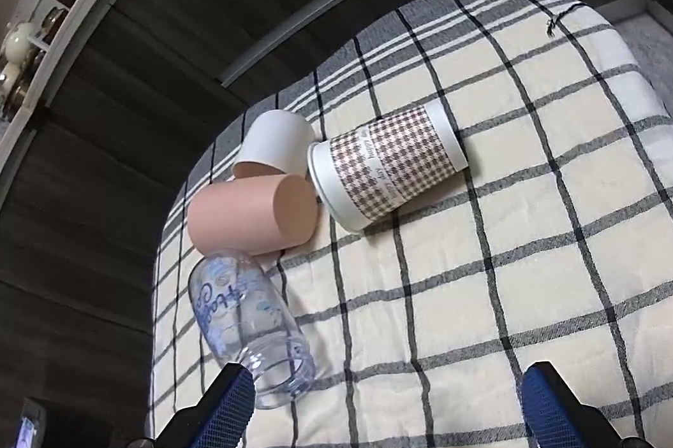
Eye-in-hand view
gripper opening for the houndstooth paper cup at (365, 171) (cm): 5.7
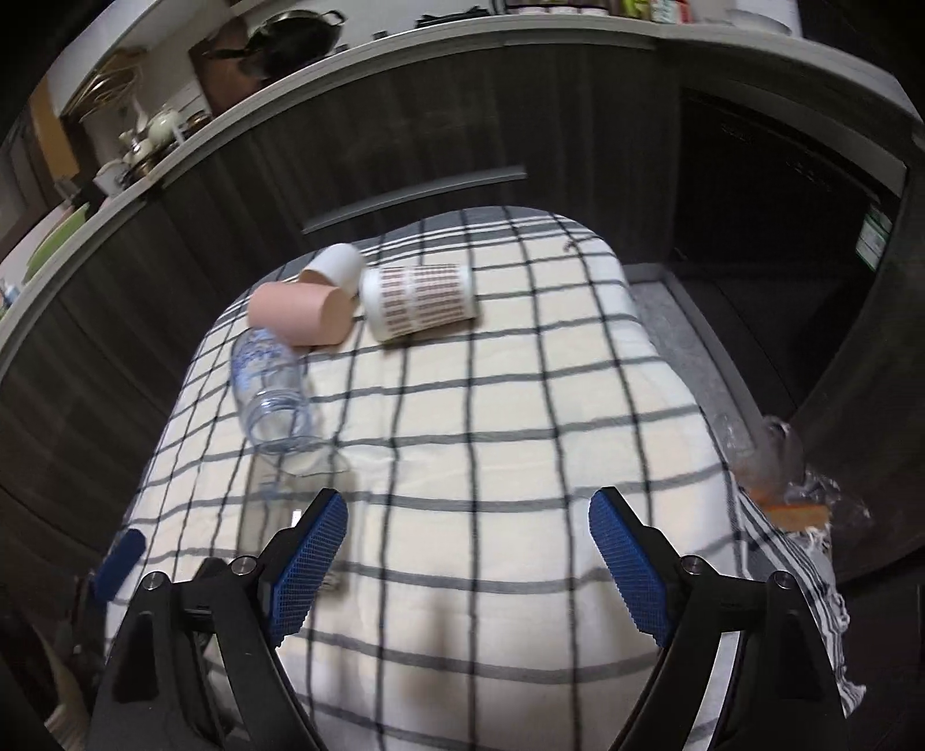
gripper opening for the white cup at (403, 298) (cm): 5.6
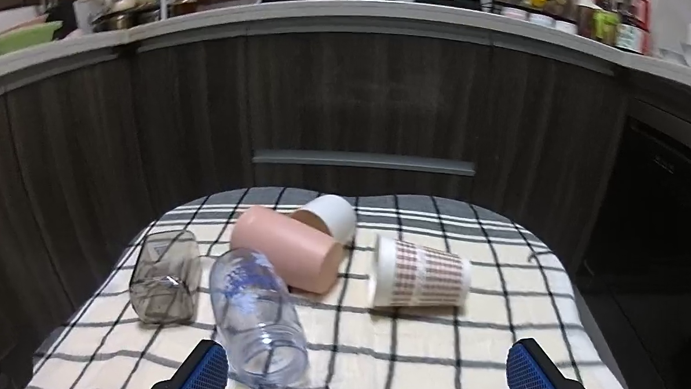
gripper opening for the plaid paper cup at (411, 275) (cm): 5.6
